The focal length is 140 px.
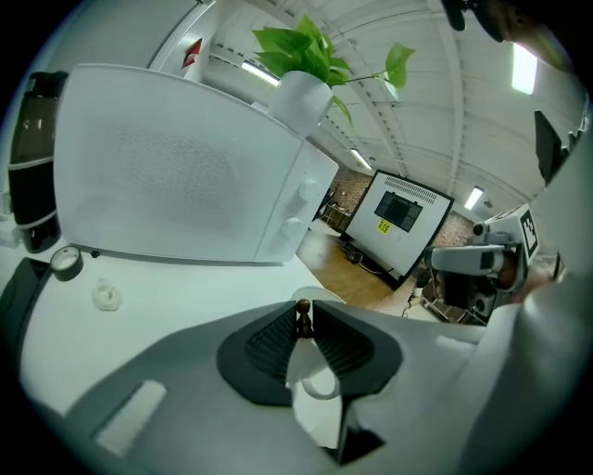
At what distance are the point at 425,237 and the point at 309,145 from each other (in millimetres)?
617

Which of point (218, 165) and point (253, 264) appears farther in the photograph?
point (253, 264)

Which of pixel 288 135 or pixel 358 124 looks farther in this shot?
pixel 358 124

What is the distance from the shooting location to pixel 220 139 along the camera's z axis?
0.14m

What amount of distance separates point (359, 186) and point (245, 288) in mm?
4807

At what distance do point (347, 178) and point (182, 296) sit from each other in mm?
5003

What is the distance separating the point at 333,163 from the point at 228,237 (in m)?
0.23

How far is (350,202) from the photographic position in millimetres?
4442

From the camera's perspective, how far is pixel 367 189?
717 millimetres

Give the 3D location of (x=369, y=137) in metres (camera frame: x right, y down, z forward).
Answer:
(1.849, -2.610, 3.016)

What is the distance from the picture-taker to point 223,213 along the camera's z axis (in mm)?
190

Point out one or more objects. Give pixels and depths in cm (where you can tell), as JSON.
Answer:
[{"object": "spoon", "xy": [303, 314], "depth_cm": 10.4}, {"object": "cup", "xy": [321, 383]}]

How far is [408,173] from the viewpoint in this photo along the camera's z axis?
356.8cm

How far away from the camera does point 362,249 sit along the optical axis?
0.72m

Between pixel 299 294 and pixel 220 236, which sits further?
pixel 220 236

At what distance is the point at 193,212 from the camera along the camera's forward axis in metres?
0.17

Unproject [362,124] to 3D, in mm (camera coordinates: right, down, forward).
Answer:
(1506, -2650, 2624)

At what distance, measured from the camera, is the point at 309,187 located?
23.4 cm
